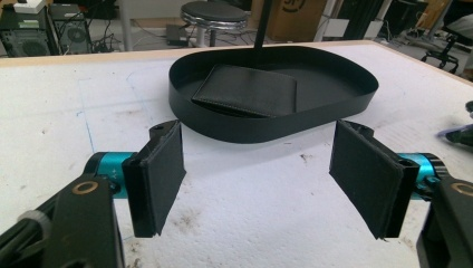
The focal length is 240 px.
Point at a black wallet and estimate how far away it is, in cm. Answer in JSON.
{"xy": [240, 92], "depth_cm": 28.1}
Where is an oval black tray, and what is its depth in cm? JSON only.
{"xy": [337, 86], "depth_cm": 37.8}
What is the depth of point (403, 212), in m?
0.073
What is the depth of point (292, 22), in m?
2.447
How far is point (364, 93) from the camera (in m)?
0.357
